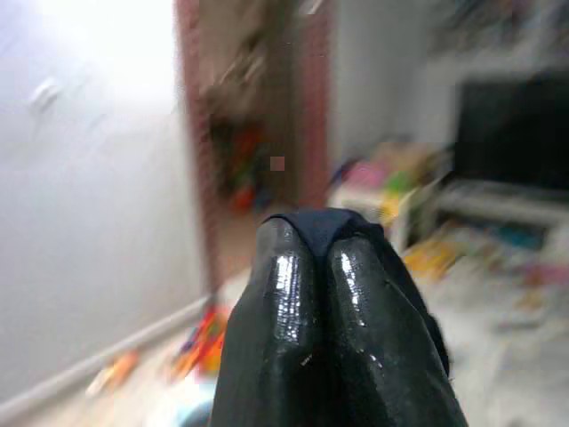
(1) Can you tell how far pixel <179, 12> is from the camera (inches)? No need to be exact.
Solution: It's roughly 45 in from the lens.
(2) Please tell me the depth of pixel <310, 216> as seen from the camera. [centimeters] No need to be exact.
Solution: That's 8 cm.
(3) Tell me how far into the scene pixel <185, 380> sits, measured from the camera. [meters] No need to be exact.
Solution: Roughly 1.22 m from the viewpoint.
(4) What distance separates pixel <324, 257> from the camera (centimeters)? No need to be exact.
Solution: About 8 cm.
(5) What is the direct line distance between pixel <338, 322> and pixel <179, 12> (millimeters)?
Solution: ~1317 mm
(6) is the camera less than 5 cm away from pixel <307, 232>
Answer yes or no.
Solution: no
